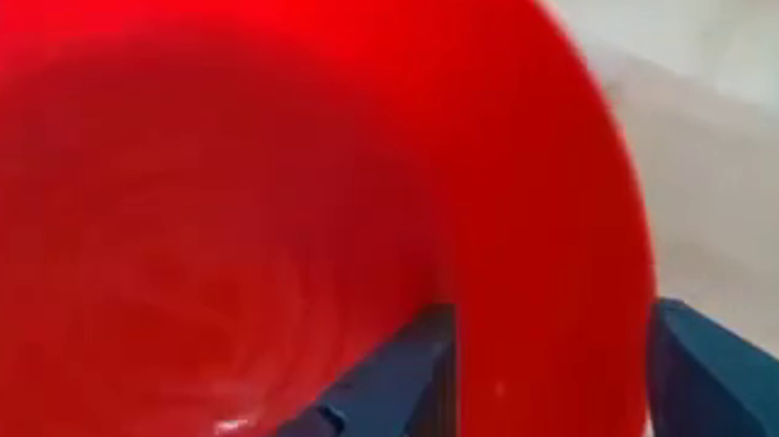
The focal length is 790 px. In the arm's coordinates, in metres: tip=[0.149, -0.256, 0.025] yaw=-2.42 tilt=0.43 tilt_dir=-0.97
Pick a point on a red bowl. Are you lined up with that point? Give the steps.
Red bowl: at (149, 112)
Where the gripper would land: (540, 321)
Gap right in the picture ≈ -0.067 m
Gap up in the picture ≈ 0.035 m
Picture right, in the arm's axes = (cos(yaw), sin(yaw)) = (cos(-2.42), sin(-2.42)) = (-0.751, -0.661)
Picture up, in the arm's axes = (-sin(yaw), cos(yaw)) = (0.661, -0.751)
Move = gap right × picture right + gap up × picture up = -0.067 × (-0.751, -0.661) + 0.035 × (0.661, -0.751) = (0.073, 0.018) m
New position = tip + move = (0.149, -0.256) + (0.073, 0.018) = (0.222, -0.238) m
Length of the move = √(0.073² + 0.018²) = 0.075 m
Lined up (within 0.02 m)? 0.075 ≥ 0.02, so no
